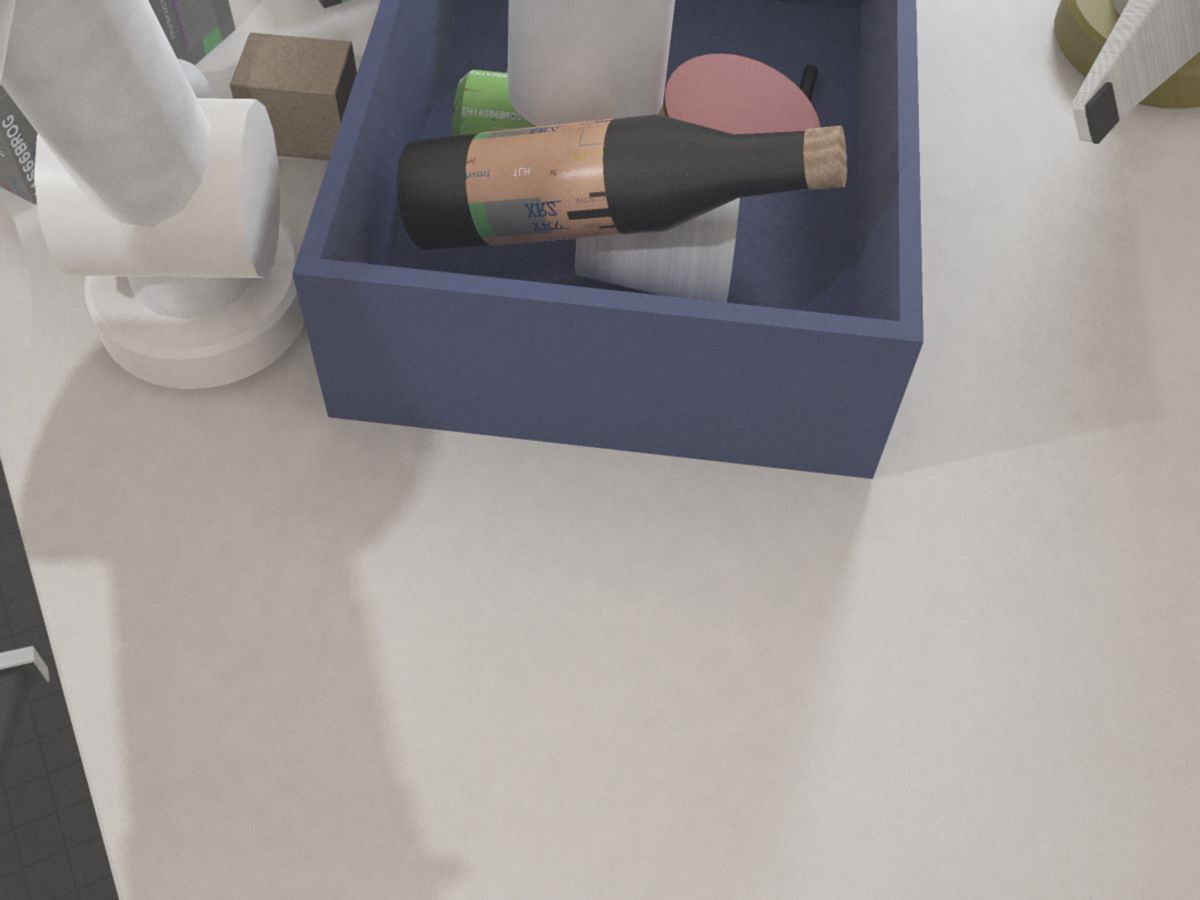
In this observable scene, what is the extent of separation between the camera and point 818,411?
0.678 meters

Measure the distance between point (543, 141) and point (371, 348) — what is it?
139 mm

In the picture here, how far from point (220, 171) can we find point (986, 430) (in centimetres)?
42.9

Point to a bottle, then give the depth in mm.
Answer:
[598,178], 674 mm

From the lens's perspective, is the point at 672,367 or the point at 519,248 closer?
the point at 672,367

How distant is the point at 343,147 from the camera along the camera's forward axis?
683mm

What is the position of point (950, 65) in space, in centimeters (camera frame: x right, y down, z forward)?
(23.9, -26.2, 91.0)

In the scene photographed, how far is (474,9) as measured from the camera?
36.38 inches

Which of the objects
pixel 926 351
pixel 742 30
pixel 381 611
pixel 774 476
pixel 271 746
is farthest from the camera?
pixel 742 30

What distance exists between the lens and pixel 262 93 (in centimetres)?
80.2

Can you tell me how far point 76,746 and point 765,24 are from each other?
116.6 cm

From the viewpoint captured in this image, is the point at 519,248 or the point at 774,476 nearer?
the point at 774,476

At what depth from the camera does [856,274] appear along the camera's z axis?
31.48 inches

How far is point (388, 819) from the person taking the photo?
613 mm

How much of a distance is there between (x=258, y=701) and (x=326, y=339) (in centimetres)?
18.2

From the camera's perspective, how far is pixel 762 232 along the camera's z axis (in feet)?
2.678

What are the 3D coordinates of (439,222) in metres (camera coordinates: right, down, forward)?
(-0.085, -0.121, 0.709)

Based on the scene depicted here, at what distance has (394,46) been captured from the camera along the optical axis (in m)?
0.746
